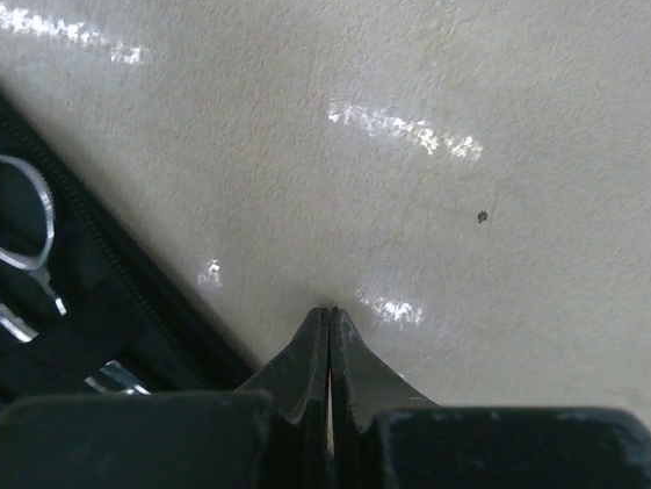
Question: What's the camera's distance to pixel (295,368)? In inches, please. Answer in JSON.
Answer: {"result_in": 3.6}

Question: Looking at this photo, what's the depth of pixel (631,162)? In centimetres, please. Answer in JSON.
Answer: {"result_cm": 14.7}

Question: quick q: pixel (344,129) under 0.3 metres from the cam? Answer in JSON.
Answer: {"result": true}

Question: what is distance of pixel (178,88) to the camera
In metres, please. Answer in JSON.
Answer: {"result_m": 0.127}

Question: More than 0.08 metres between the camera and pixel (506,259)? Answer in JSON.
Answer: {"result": true}

